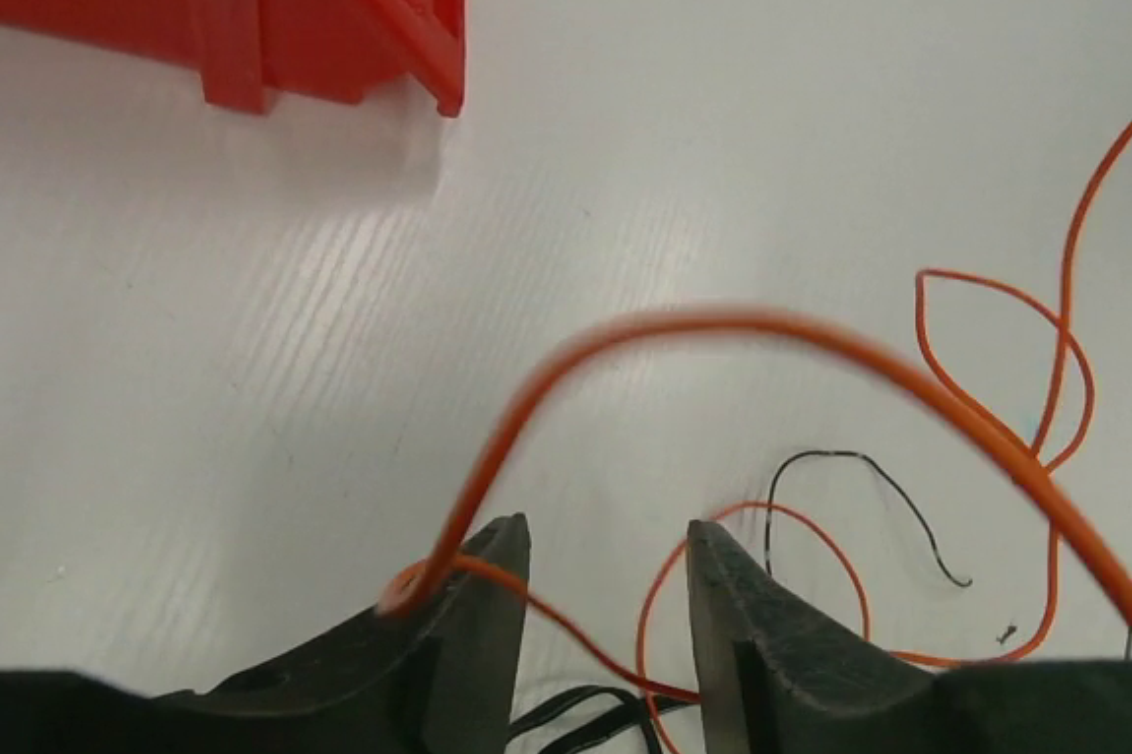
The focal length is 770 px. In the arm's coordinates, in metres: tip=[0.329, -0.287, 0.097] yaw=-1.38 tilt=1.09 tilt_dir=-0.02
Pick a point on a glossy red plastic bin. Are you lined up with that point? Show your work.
Glossy red plastic bin: pixel (325, 32)
Spot straight below the gripper: (510, 544)
Offset right in the picture ~ -0.058 m
Offset up in the picture ~ 0.118 m
Picture right, in the arm's axes = (cos(yaw), sin(yaw)) = (cos(-1.38), sin(-1.38)) = (0.190, -0.982)
Picture up, in the arm's axes = (-sin(yaw), cos(yaw)) = (0.982, 0.190)
Move = offset right * picture right + offset up * picture up = -0.058 * (0.190, -0.982) + 0.118 * (0.982, 0.190) = (0.105, 0.079) m
Goal = tip + move = (0.329, -0.287) + (0.105, 0.079) = (0.434, -0.208) m
Distance to move = sqrt(0.105**2 + 0.079**2) = 0.131 m
Lined up (within 0.02 m)? 0.131 >= 0.02, so no
